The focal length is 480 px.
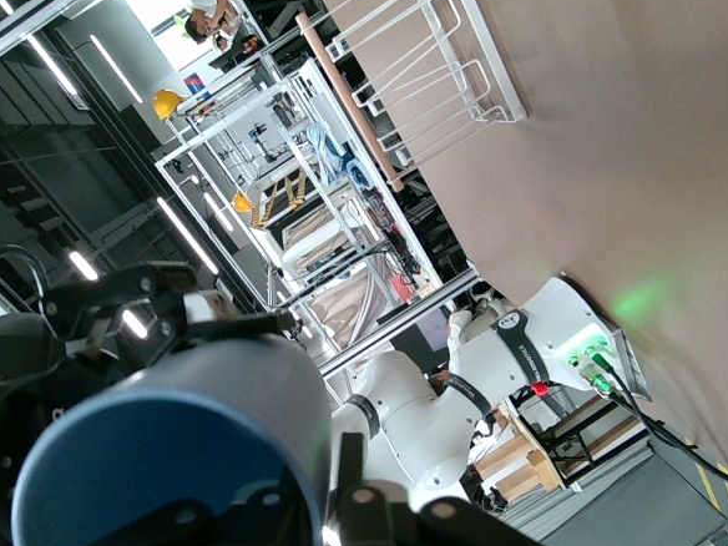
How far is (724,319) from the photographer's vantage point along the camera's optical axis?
0.476m

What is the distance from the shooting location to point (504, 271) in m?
1.198

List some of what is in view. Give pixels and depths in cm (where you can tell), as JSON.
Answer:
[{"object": "white wire cup holder", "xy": [438, 62]}, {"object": "light-blue cup", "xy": [171, 474], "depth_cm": 16.3}]

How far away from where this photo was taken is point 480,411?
0.764 m

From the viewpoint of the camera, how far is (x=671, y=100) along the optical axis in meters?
0.377

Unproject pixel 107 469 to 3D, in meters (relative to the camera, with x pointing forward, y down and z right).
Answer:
(0.140, 0.058, -0.076)

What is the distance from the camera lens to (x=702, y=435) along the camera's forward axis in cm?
67.7

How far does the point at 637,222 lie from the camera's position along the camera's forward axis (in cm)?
52.2

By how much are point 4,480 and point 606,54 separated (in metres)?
0.498

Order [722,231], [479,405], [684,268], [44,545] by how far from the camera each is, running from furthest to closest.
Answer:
1. [479,405]
2. [684,268]
3. [722,231]
4. [44,545]

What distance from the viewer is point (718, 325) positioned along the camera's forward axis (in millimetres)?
491

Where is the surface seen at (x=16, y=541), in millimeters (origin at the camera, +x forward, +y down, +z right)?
(116, 66, -85)

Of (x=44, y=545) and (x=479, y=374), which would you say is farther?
(x=479, y=374)

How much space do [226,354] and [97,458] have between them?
0.153 feet

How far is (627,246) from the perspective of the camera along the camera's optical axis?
570 mm

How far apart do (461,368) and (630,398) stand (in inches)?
10.14

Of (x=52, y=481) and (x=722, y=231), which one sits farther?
(x=722, y=231)

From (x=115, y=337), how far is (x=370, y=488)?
0.521 feet
